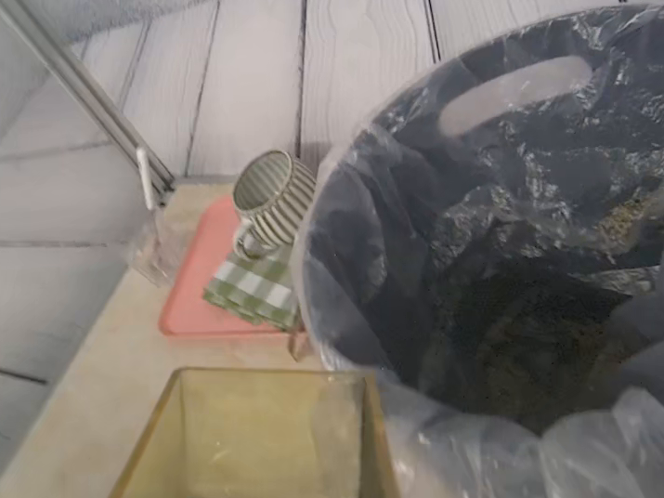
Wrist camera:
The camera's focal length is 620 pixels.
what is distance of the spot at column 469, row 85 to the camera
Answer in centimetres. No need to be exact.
~36 centimetres
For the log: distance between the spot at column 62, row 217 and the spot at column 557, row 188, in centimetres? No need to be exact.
~70 centimetres
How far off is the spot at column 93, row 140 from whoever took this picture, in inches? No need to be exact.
~35 inches
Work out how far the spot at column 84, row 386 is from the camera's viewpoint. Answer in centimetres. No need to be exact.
~69 centimetres
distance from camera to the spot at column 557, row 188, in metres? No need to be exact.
~0.38 metres
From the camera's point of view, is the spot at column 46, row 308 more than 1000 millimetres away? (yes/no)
no
